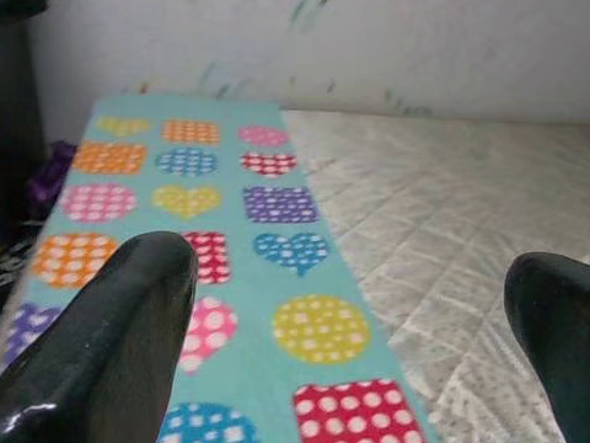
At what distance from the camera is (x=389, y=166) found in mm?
1180

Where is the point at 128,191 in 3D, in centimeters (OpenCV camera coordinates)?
(-29.8, -5.3, 91.9)

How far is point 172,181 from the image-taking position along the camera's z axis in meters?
0.973

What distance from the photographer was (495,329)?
2.289 ft

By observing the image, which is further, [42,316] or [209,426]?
[42,316]

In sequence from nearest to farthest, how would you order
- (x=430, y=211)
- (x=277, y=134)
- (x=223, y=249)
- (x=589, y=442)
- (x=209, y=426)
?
(x=589, y=442), (x=209, y=426), (x=223, y=249), (x=430, y=211), (x=277, y=134)

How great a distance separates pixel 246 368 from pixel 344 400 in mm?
122

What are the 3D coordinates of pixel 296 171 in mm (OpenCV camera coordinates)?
(6, -106, 1087)

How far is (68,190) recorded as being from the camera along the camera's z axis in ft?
2.931

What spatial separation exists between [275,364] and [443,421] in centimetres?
20.5

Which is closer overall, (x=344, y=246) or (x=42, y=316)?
(x=42, y=316)

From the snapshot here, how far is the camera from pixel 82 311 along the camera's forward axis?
0.233 ft

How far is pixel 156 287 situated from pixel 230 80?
1397mm

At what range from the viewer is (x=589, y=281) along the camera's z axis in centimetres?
7.8

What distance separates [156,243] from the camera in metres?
0.094

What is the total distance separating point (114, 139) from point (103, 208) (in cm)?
28.6

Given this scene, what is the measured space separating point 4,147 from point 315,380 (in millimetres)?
874

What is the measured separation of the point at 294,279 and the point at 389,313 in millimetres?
149

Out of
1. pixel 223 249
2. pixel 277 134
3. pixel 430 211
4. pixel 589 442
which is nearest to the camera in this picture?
pixel 589 442

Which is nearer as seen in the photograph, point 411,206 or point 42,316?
point 42,316

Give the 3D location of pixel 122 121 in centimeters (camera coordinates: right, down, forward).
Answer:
(-39.6, -23.0, 118.4)

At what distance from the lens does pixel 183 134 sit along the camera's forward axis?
1.169m

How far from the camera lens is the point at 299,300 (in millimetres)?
712
